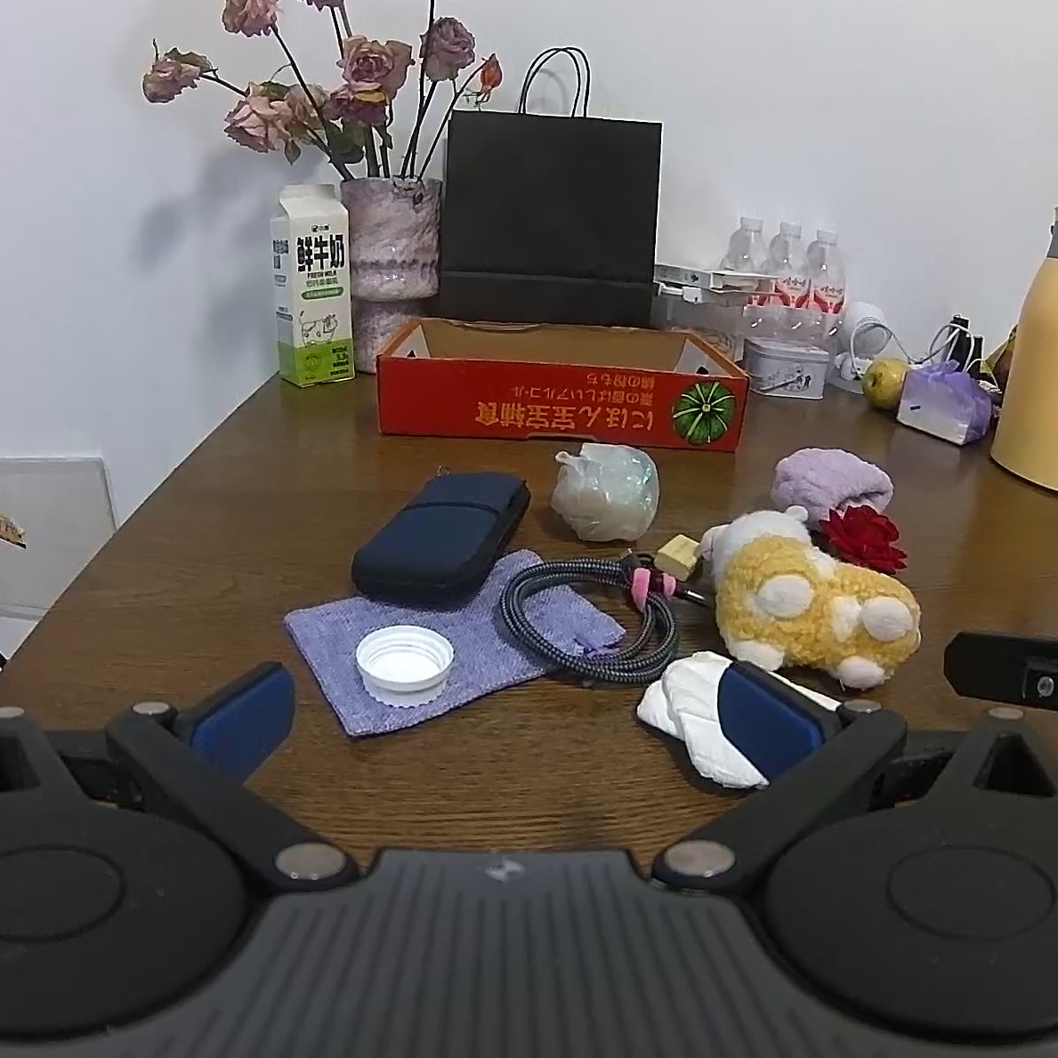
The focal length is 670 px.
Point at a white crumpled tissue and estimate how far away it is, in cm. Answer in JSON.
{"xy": [690, 713], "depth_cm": 25.0}
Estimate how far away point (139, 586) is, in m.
0.341
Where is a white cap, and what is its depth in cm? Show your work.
Position in the image: (405, 664)
Endpoints: (356, 664), (452, 664)
Apparent size = 452 - 356 = 96 px
Real size ≈ 4.0 cm
Distance from the camera = focal length · real size / apparent size = 670 · 4.0 / 96 = 27.9 cm
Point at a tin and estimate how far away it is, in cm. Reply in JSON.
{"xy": [787, 366], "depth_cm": 77.9}
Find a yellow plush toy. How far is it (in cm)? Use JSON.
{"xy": [805, 601], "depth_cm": 27.3}
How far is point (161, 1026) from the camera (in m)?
0.033
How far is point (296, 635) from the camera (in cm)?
30.3
